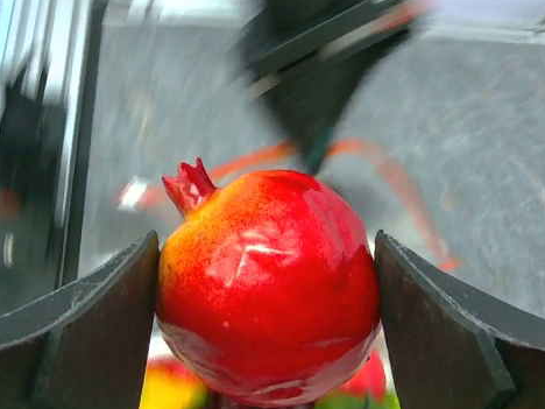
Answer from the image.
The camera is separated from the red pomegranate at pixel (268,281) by 0.119 m.
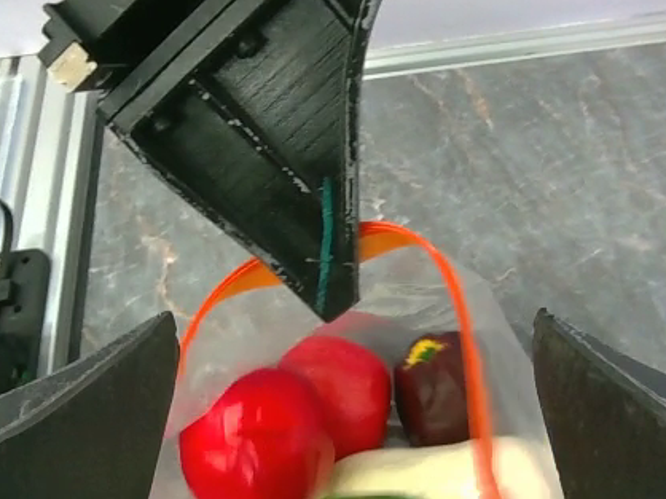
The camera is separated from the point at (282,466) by 0.276 m.
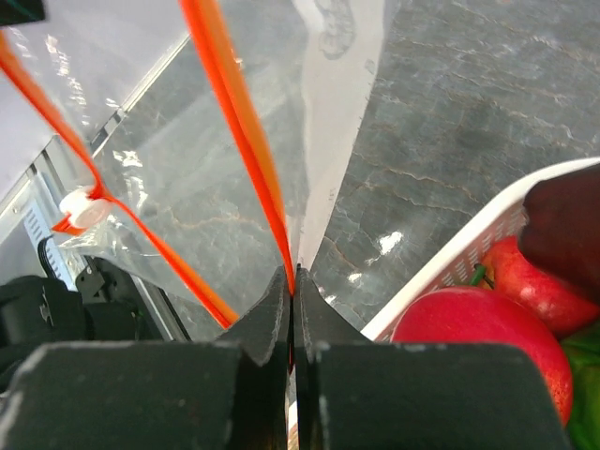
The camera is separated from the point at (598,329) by 0.187 m.
